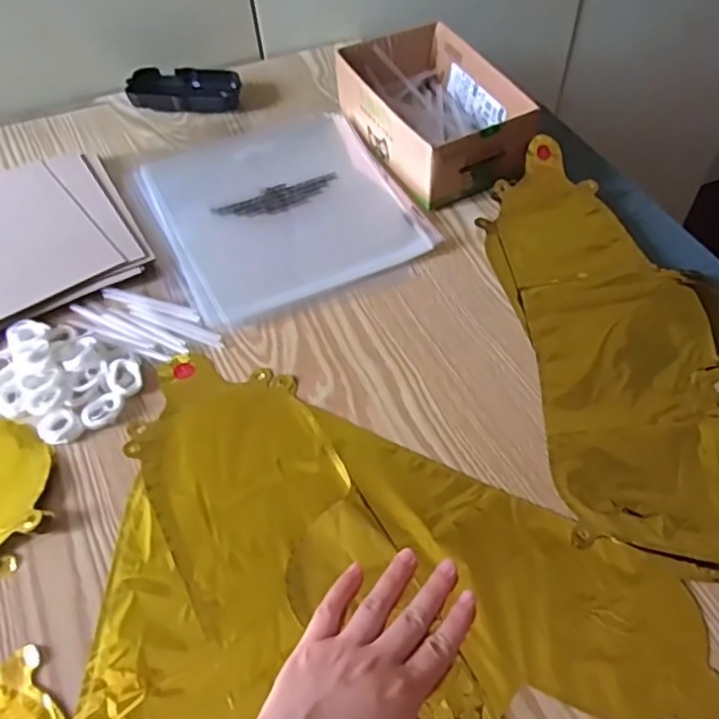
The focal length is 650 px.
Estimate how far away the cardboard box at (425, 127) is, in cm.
63.3
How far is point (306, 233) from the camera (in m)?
0.587
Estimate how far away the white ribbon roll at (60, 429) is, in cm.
44.6
